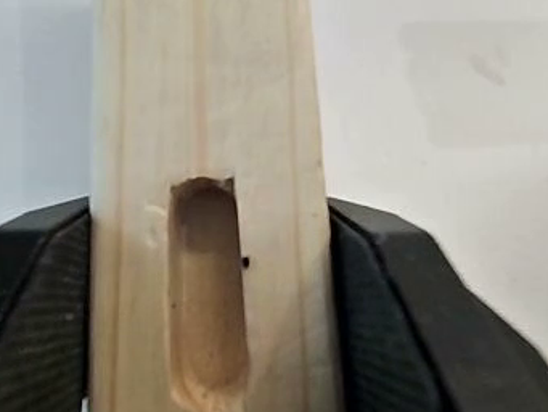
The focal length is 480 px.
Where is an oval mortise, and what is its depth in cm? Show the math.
Pixel: (209, 300)
Edge pixels: (170, 300), (244, 298)
Span in the image = sqrt((244 - 170)^2 + (300 - 298)^2) = 74 px
True span ≈ 1.2 cm
Distance = focal length * true span / span in the image = 480 * 1.2 / 74 = 7.8 cm
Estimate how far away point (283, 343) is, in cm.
7.5
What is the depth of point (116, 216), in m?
0.083
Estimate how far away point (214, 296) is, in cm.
8.0
